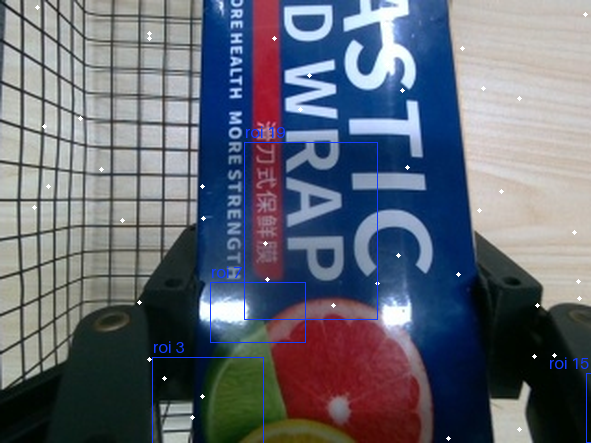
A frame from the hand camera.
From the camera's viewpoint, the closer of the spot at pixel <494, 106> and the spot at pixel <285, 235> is the spot at pixel <285, 235>.
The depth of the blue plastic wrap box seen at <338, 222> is 78 millimeters.
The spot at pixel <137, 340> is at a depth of 64 millimeters.
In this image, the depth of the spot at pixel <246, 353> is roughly 73 millimeters.
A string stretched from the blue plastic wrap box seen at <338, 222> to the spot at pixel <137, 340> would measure 41 millimeters.
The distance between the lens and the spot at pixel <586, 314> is 72 millimeters.
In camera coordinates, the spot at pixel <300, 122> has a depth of 82 millimeters.
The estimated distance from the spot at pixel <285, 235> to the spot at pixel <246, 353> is 23 millimeters.
